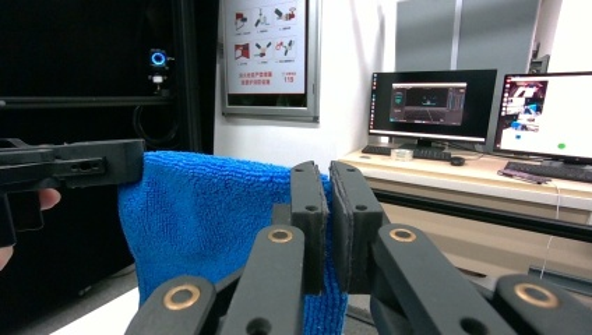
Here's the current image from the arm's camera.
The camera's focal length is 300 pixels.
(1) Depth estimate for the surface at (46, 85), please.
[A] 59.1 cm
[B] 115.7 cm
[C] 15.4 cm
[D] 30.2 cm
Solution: [B]
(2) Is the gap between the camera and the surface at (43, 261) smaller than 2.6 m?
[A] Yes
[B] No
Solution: [A]
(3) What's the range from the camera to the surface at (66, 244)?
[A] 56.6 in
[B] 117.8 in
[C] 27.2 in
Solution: [A]
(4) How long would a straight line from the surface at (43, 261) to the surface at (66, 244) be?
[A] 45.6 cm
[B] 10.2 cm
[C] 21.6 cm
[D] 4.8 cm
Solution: [B]
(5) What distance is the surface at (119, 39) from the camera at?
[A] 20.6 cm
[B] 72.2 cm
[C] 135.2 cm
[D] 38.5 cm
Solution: [C]
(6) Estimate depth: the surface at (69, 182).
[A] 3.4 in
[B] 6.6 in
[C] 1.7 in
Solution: [B]
